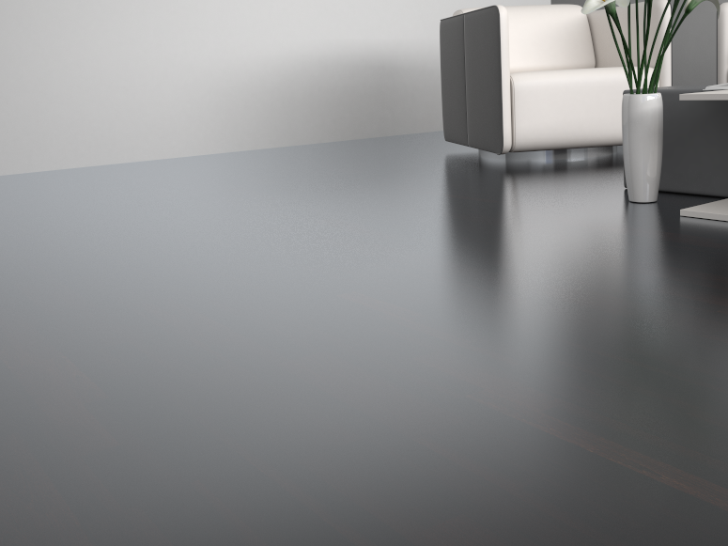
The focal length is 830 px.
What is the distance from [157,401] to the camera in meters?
1.09

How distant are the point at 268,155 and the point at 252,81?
0.58 m

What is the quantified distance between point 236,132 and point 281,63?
19.9 inches

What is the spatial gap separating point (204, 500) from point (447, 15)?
16.5 feet

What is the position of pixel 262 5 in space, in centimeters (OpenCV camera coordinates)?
(-59, -155, 464)

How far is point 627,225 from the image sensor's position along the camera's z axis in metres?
2.08

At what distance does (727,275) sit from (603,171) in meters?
1.60

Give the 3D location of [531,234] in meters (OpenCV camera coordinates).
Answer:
(0.41, -0.09, 2.02)

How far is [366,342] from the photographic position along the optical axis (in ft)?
4.21

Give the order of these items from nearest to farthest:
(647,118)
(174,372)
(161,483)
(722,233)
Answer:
(161,483)
(174,372)
(722,233)
(647,118)

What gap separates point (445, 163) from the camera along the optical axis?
3.59m

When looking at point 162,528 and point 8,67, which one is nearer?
point 162,528

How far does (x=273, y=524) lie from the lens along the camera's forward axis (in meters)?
0.79

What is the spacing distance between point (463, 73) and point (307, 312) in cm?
255

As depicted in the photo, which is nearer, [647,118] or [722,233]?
[722,233]

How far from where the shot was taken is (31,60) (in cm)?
398

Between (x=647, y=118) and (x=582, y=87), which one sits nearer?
(x=647, y=118)

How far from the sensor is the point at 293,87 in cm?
485

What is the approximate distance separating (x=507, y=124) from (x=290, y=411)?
2.51 m

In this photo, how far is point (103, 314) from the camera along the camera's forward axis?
1498 mm

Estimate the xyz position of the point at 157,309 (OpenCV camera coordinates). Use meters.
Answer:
(-0.38, 0.07, 1.51)

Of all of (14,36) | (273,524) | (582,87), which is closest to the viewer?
(273,524)

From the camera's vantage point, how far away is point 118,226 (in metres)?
2.41
